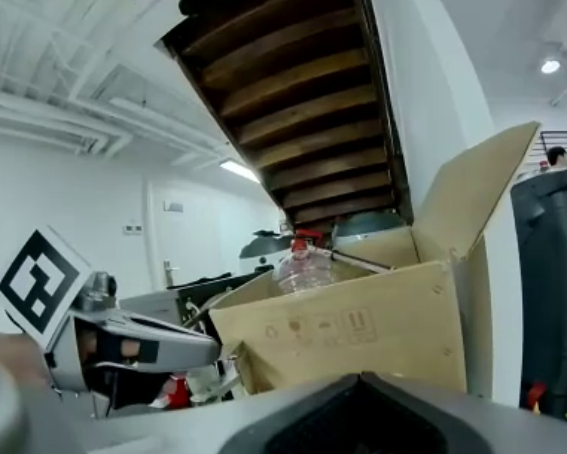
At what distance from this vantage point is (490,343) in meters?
0.384

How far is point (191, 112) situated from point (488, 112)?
245.9 centimetres

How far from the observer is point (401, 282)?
29.5 centimetres

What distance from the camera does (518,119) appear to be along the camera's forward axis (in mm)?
3303

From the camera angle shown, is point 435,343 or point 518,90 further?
point 518,90

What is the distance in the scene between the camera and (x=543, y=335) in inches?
13.63

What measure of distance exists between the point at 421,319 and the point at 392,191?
6.823ft

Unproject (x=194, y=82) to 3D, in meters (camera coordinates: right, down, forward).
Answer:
(-0.695, -1.034, 1.582)

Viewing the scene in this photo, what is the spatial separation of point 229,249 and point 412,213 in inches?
104.82

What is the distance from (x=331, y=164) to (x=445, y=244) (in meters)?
1.820

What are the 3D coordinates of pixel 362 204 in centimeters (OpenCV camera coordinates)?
(82.5, -25.6, 231.5)

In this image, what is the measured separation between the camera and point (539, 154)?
325.5 centimetres

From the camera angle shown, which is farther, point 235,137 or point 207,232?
point 207,232

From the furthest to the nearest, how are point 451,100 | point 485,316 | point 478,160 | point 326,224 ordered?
point 326,224 > point 451,100 > point 485,316 > point 478,160

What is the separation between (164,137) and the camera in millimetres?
2433

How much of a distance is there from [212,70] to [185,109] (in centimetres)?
72.3

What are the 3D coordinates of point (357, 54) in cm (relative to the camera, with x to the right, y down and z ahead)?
(40.8, -118.4, 130.5)

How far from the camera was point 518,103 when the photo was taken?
3.227 meters

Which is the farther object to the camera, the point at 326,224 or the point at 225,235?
the point at 225,235

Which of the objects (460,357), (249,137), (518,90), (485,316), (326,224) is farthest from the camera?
(518,90)

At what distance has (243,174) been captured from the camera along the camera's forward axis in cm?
343.6

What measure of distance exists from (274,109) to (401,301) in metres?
1.850

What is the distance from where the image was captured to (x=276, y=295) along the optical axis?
0.767 metres
